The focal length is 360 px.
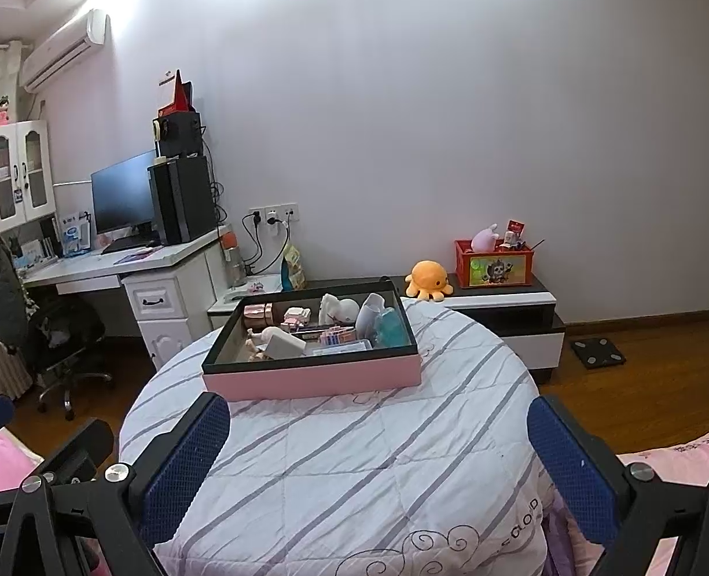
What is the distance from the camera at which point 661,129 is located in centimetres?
124.6

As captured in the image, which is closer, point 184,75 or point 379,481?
point 379,481

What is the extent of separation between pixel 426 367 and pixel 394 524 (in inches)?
9.59

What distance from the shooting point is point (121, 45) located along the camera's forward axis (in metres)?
1.400

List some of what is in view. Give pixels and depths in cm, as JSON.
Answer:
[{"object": "low cabinet", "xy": [504, 305], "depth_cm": 131.0}, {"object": "orange plush", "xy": [428, 280], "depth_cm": 140.2}, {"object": "red crate", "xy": [494, 263], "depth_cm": 142.8}, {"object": "white cup", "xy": [370, 312], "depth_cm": 54.1}, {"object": "white striped quilt", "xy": [337, 479], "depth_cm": 31.0}]

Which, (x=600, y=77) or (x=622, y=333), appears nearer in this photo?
(x=600, y=77)

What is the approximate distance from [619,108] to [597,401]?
1.446 metres

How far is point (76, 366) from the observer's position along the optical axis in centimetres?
162.4

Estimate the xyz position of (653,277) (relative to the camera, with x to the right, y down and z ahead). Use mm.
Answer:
(1725, -73, 1537)

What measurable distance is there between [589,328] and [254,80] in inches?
86.01

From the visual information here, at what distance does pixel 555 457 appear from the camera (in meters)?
0.083

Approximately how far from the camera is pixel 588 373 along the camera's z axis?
138.8 cm

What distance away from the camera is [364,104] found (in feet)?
4.778

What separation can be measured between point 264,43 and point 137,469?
183.3 centimetres

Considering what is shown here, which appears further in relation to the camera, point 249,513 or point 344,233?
point 344,233

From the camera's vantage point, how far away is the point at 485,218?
62.15 inches

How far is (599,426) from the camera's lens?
107.7 cm

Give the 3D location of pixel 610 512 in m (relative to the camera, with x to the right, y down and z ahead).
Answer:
(0.057, 0.051, 0.053)
